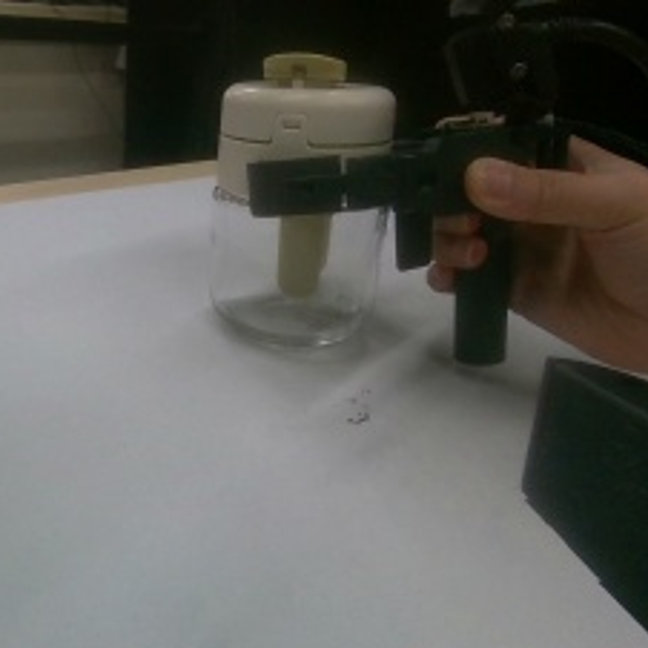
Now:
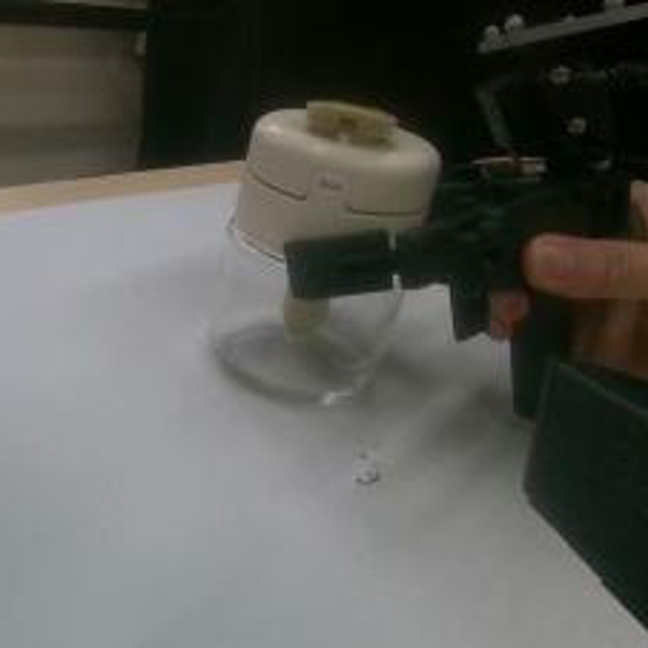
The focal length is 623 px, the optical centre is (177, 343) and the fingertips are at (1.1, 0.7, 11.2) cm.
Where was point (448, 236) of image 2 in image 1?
[391, 159]
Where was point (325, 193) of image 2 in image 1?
[287, 133]
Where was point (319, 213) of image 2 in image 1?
[284, 151]
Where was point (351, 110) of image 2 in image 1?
[301, 56]
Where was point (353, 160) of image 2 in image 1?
[309, 100]
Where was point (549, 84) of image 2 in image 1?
[498, 32]
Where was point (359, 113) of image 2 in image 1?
[308, 57]
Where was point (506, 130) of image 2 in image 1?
[463, 84]
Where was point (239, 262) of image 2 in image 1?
[228, 218]
